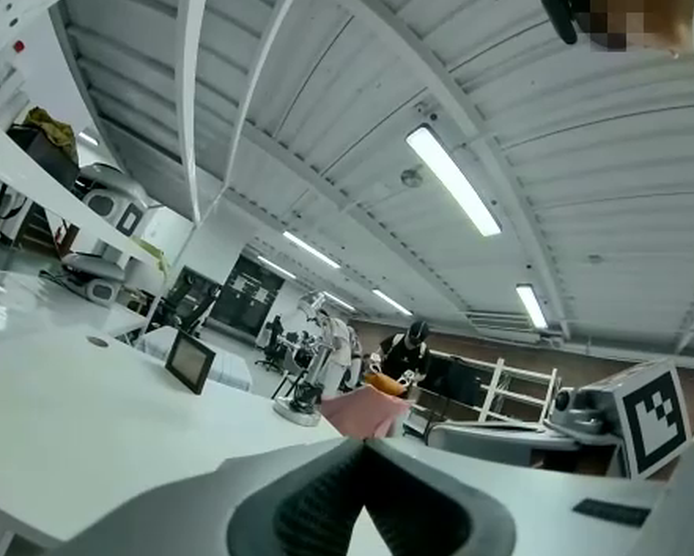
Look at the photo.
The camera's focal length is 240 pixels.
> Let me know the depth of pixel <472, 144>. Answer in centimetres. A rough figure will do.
151 cm
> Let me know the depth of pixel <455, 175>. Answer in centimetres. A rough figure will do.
166 cm
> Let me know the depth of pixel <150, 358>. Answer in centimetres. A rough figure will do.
53 cm
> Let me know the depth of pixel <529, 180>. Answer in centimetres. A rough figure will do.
169 cm
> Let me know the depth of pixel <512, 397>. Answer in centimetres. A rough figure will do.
329 cm
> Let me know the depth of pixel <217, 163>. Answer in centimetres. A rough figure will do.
159 cm
